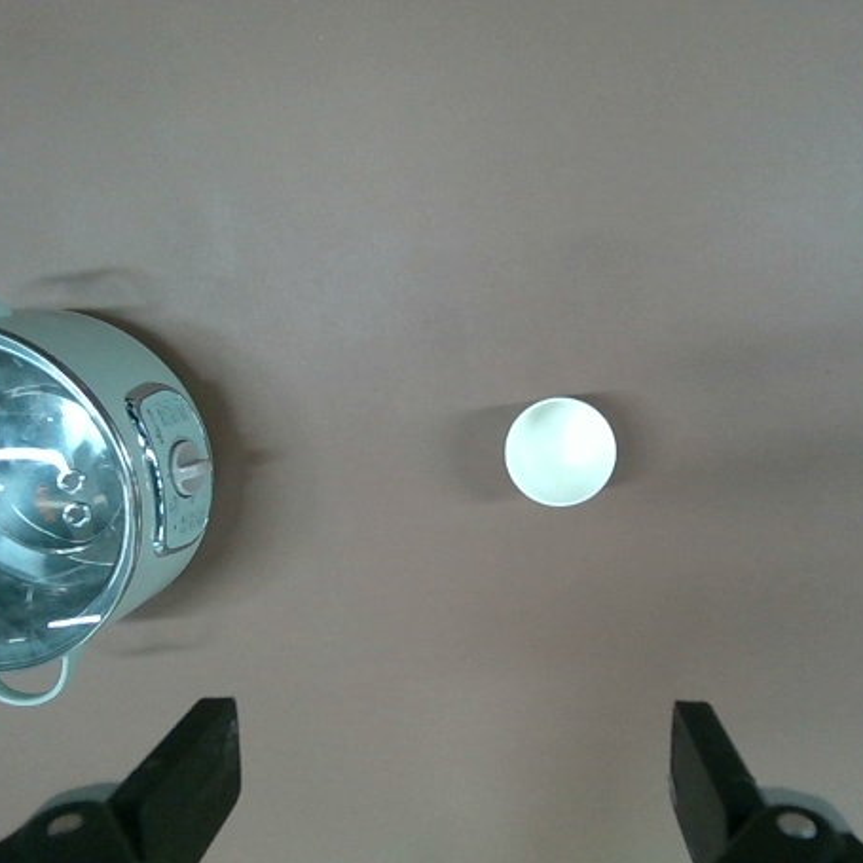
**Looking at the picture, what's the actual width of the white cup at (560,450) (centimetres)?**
About 7.8 centimetres.

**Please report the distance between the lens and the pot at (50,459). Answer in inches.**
Maybe 21.9 inches.

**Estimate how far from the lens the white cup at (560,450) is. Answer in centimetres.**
The camera is 53.2 centimetres from the white cup at (560,450).

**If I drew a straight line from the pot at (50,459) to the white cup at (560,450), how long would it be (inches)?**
~15.2 inches

